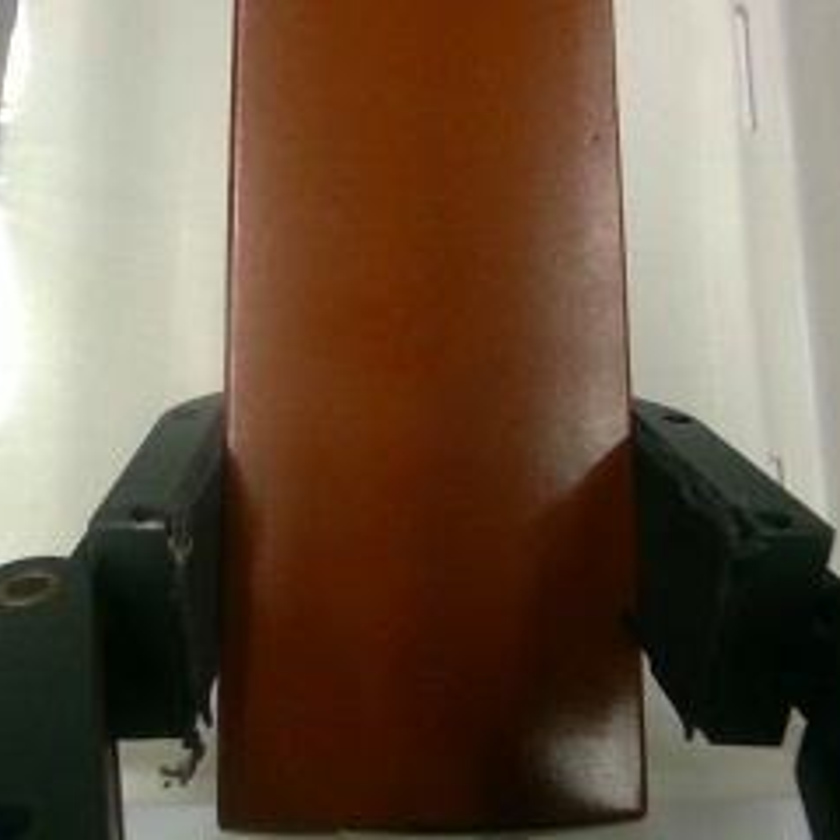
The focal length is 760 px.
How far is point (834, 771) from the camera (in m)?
0.063
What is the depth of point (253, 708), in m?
0.075
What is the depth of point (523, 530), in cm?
7.7
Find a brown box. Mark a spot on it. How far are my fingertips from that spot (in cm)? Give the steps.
Where the fingertips would meet: pixel (405, 463), depth ≈ 11.2 cm
Brown box: pixel (432, 691), depth ≈ 7.4 cm
Ahead = object depth - fingertip depth = 7.4 - 11.2 = -3.8 cm
Right of the fingertips ≈ 0.0 cm
Down from the fingertips ≈ 2.0 cm
Straight-line distance = sqrt(ahead^2 + right^2 + down^2) = sqrt((-3.8)^2 + 0.0^2 + 2.0^2) = 4.3 cm
